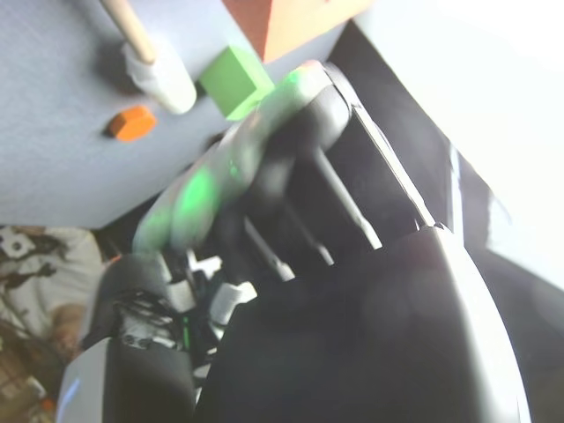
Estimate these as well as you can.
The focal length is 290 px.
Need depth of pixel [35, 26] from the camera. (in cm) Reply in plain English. From the viewpoint of this photo, pixel [35, 26] is 18.9 cm away.
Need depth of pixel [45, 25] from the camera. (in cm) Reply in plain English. From the viewpoint of this photo, pixel [45, 25] is 19.2 cm away.
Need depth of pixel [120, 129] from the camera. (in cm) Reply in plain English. From the viewpoint of this photo, pixel [120, 129] is 34.2 cm away.
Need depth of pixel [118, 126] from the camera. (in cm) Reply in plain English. From the viewpoint of this photo, pixel [118, 126] is 34.3 cm away.
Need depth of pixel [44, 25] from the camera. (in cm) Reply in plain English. From the viewpoint of this photo, pixel [44, 25] is 19.2 cm away.
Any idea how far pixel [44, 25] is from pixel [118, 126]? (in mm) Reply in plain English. The direct distance between pixel [44, 25] and pixel [118, 126] works out to 157 mm.
